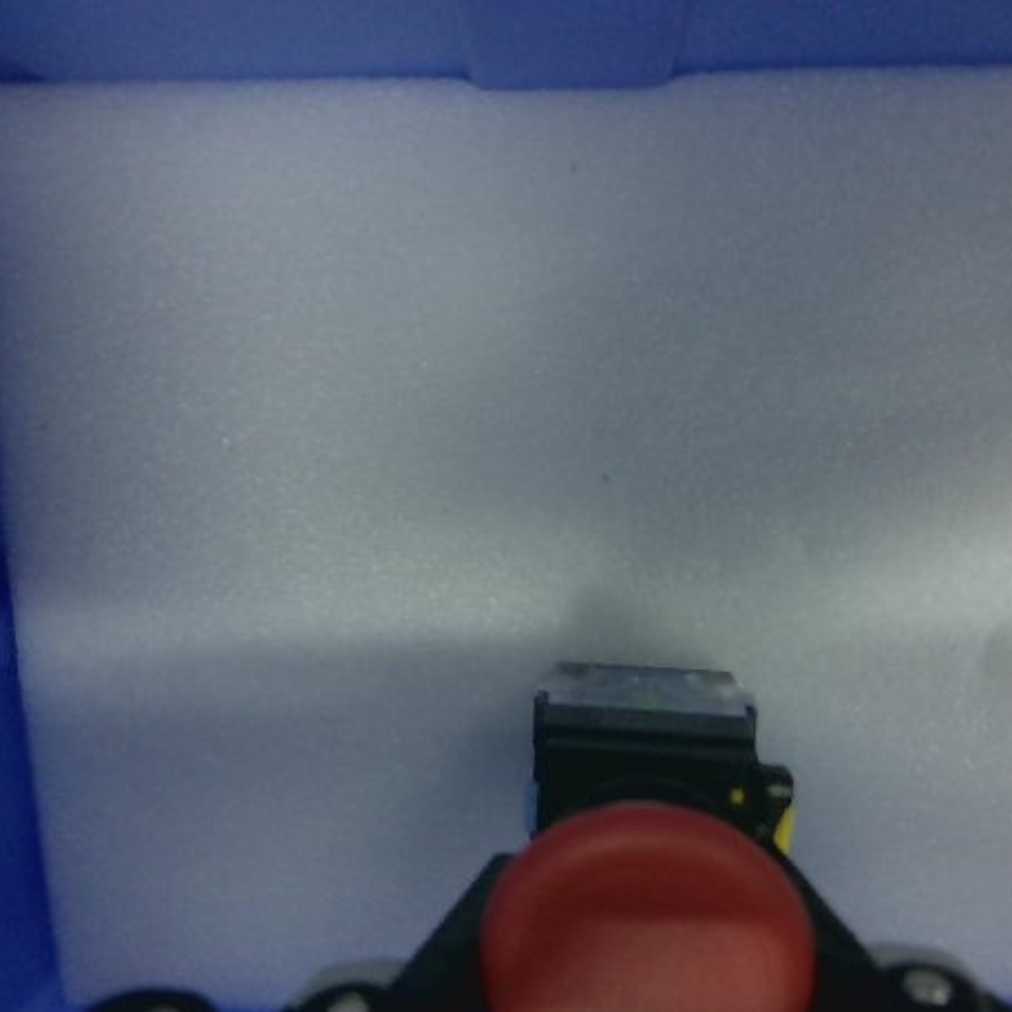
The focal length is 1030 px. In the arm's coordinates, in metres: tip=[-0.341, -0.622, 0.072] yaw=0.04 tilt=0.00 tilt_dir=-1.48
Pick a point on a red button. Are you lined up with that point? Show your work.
Red button: pixel (650, 940)
Where the gripper would land: (630, 900)
Gap right in the image ≈ 0.000 m
Gap up in the image ≈ 0.013 m (measured parallel to the ground, though from here the point appears below the landing spot)
Image right, in the arm's axes = (cos(yaw), sin(yaw)) = (cos(0.04), sin(0.04)) = (0.999, 0.040)
Image up, in the arm's axes = (-sin(yaw), cos(yaw)) = (-0.040, 0.999)
Move = gap right × image right + gap up × image up = 0.000 × (0.999, 0.040) + 0.013 × (-0.040, 0.999) = (-0.001, 0.013) m
Goal = tip + move = (-0.341, -0.622) + (-0.001, 0.013) = (-0.342, -0.609) m
Distance to move = √((-0.001)² + 0.013²) = 0.013 m
Lined up (within 0.02 m)? 0.013 < 0.02, so yes
